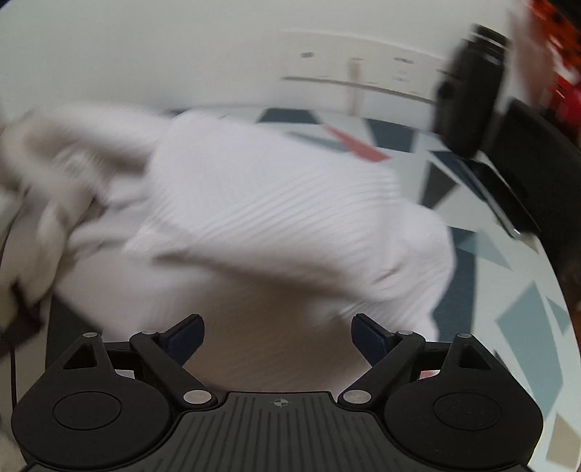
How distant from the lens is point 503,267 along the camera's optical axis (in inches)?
8.98

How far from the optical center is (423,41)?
1.028 ft

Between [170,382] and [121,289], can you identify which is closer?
[170,382]

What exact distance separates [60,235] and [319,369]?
0.962ft

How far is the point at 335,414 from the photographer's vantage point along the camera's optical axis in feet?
0.166

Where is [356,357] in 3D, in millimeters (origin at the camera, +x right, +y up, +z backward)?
(56, -74, -174)

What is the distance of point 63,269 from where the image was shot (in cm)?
22.5

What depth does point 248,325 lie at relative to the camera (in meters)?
0.191

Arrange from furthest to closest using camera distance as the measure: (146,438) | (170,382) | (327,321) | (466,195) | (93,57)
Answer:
(93,57) > (466,195) > (327,321) > (170,382) > (146,438)

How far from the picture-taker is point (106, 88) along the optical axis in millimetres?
443

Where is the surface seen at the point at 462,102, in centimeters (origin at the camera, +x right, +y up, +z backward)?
(31.2, 25.0, -32.5)

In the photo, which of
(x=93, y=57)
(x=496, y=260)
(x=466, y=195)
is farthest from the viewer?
(x=93, y=57)

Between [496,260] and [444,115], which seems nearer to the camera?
[496,260]

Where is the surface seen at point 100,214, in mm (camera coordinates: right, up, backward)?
(-200, 42, -262)

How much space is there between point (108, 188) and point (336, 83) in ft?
1.329

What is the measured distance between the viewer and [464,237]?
25.6 cm

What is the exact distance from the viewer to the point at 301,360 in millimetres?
177

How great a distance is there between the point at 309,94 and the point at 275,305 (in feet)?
1.351

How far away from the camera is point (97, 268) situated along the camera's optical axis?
0.220 metres

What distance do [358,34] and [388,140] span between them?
198 mm

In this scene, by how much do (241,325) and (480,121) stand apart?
1.566 ft

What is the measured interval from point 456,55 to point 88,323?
25.44 inches
